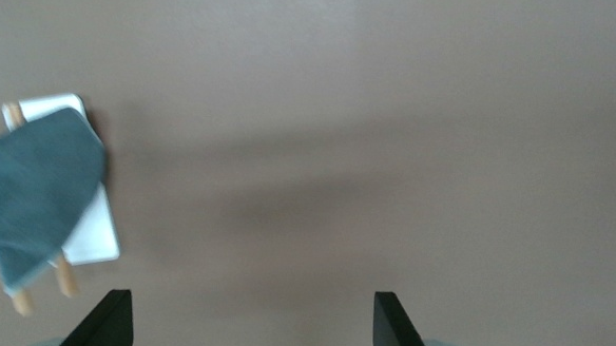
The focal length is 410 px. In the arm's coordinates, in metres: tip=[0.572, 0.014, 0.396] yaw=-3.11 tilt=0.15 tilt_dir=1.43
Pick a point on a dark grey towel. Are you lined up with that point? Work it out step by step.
Dark grey towel: at (31, 187)
Where the gripper would land: (281, 120)
Offset right in the picture ≈ -0.293 m
Offset up in the picture ≈ -0.056 m
Picture right, in the arm's axes = (cos(yaw), sin(yaw)) = (cos(-3.11), sin(-3.11)) = (-1.000, -0.032)
Picture up, in the arm's axes = (-sin(yaw), cos(yaw)) = (0.032, -1.000)
Move = offset right * picture right + offset up * picture up = -0.293 * (-1.000, -0.032) + (-0.056) * (0.032, -1.000) = (0.291, 0.065) m
Goal = tip + move = (0.572, 0.014) + (0.291, 0.065) = (0.863, 0.079) m
Length of the move = sqrt(0.291^2 + 0.065^2) = 0.298 m
Lined up (within 0.02 m)? 0.298 >= 0.02, so no
